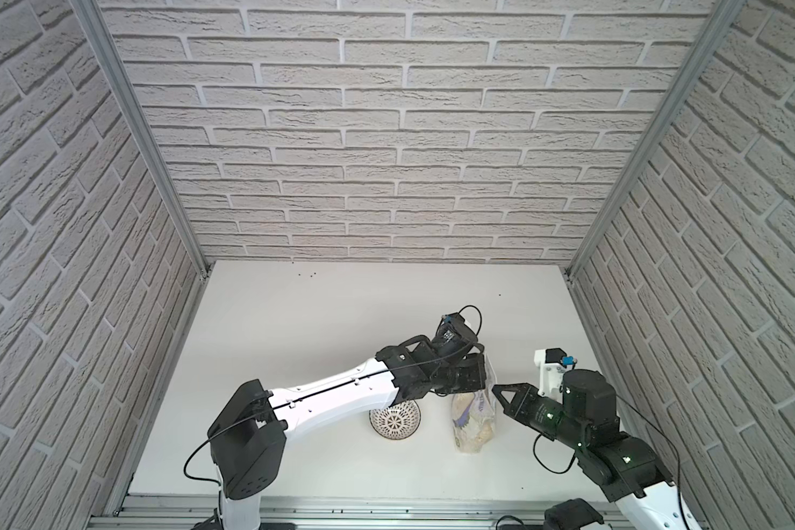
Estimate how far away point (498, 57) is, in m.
0.804
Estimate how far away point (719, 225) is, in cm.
74.9
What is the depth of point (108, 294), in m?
0.814
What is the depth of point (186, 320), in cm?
115.1
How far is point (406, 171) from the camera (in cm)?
100.2
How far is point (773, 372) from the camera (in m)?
0.642
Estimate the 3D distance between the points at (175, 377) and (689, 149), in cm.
129.2
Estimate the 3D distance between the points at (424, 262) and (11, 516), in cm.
107.6
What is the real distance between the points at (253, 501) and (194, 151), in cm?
81.9
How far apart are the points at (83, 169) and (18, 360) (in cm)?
37.0
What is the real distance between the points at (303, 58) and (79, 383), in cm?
77.9
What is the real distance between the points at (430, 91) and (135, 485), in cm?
106.1
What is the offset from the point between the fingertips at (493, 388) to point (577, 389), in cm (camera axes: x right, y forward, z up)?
5.8, -19.8, 4.0
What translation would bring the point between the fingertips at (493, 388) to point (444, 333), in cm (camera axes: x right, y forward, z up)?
-12.6, -16.1, 11.9
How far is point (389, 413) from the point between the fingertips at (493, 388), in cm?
26.0
